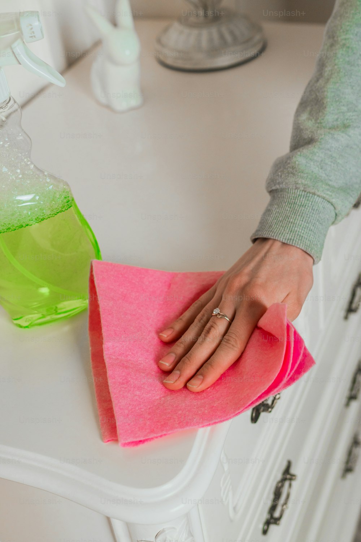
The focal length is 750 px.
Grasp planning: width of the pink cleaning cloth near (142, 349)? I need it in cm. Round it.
roughly 18 cm
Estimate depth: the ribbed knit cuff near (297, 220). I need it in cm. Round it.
roughly 77 cm
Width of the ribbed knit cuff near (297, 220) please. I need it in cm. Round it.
roughly 7 cm
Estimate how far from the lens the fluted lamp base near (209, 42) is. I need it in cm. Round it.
roughly 121 cm
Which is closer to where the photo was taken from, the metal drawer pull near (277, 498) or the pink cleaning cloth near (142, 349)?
the pink cleaning cloth
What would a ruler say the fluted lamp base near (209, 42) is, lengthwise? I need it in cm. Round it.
roughly 18 cm
